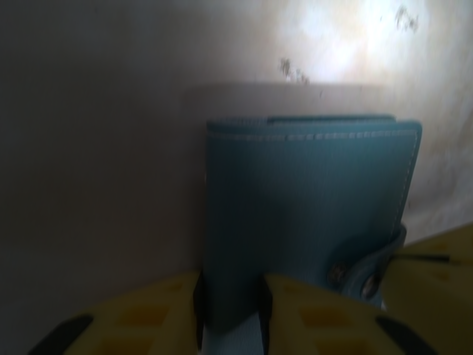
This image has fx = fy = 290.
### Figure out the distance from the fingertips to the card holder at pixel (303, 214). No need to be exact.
3 cm in a straight line.

